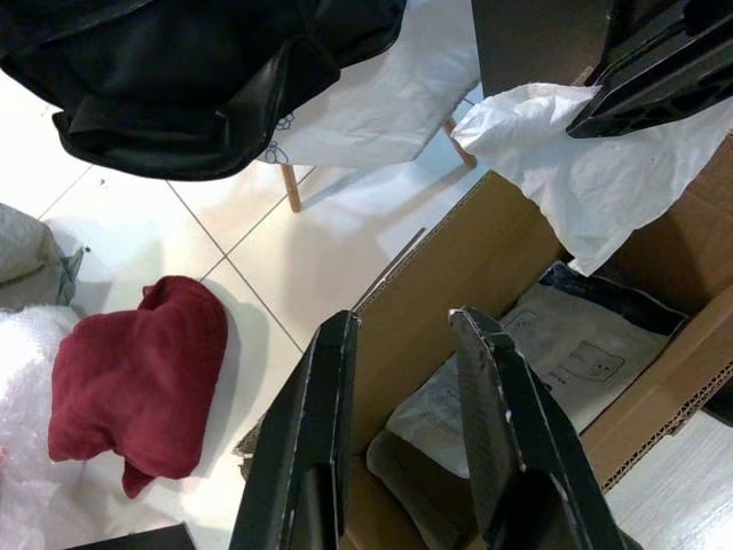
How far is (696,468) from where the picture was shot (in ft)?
1.929

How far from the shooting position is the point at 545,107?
18.6 cm

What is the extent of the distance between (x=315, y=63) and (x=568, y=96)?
0.333m

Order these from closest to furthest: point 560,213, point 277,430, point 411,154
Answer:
point 277,430
point 560,213
point 411,154

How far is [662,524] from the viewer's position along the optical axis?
1.893 ft

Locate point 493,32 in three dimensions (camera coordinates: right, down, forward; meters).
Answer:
(0.119, -0.233, 0.455)

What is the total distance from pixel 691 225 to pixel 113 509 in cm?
99.5

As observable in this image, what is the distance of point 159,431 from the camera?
0.777m

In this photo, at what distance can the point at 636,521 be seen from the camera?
0.586 meters

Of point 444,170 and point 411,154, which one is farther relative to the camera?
point 444,170

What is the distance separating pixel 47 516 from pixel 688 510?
94.9cm

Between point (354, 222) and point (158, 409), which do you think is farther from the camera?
point (354, 222)

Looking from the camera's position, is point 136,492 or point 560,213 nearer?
point 560,213

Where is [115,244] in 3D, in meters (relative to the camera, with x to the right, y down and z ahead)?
(-0.599, -0.065, 1.093)

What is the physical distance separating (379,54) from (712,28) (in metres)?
0.392

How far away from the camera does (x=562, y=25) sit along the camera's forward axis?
383 mm

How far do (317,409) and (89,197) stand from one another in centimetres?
132.2

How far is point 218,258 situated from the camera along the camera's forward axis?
984 millimetres

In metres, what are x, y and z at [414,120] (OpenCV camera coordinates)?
(0.061, -0.212, 0.655)

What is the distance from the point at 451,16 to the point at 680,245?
0.350 m

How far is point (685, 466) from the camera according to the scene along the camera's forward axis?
59.2 cm

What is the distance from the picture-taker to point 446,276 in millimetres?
421

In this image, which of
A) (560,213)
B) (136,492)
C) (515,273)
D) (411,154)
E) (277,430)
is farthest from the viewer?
(136,492)
